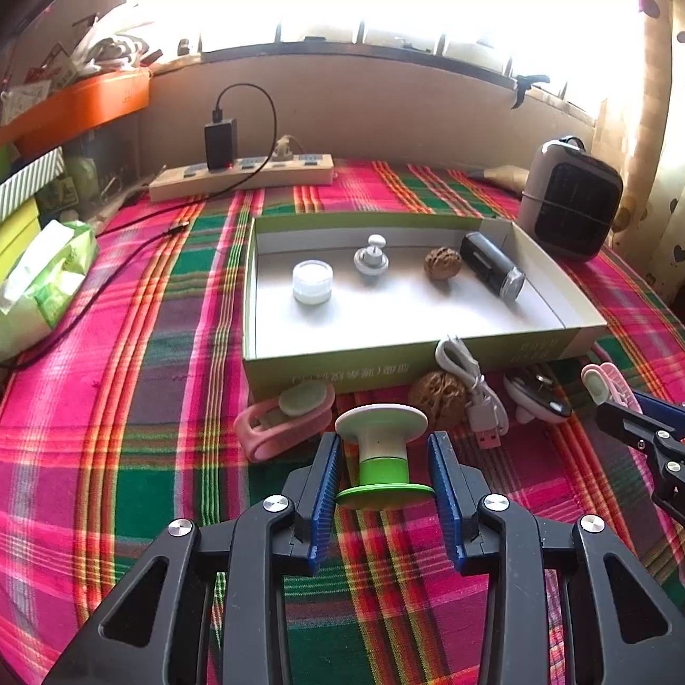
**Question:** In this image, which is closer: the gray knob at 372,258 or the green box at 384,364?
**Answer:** The green box

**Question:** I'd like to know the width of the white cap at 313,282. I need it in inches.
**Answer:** Approx. 1.0 in

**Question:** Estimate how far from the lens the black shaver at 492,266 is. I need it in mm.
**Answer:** Approx. 240 mm

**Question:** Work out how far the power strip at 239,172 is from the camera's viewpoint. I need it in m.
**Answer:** Approx. 0.326 m

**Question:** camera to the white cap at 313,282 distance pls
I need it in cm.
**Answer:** Approx. 20.0 cm

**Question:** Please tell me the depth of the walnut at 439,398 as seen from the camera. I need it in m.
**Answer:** Approx. 0.144 m

